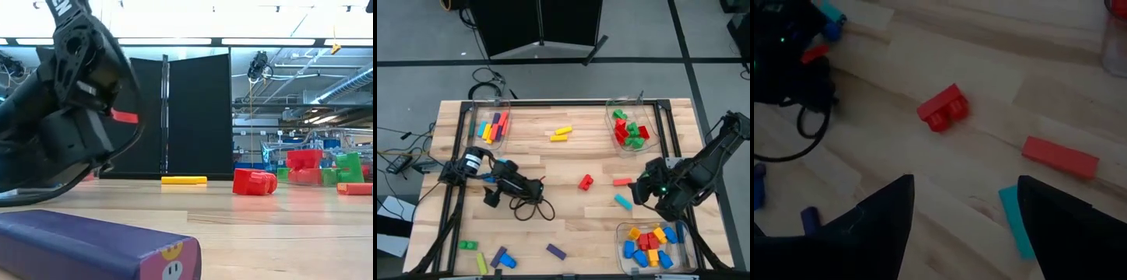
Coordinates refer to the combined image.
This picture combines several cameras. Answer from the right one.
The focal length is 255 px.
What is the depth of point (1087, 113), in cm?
28.5
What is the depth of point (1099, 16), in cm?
30.3
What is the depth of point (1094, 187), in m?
0.267
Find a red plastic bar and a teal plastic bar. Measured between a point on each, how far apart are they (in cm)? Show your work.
Red plastic bar: at (1059, 156), depth ≈ 27.6 cm
Teal plastic bar: at (1015, 221), depth ≈ 27.9 cm
Difference in the image plane ≈ 8.6 cm
Depth difference = 27.9 - 27.6 = 0.3 cm
Total distance = sqrt(difference in the image plane^2 + depth difference^2) = sqrt(8.6^2 + 0.3^2) = 8.6 cm
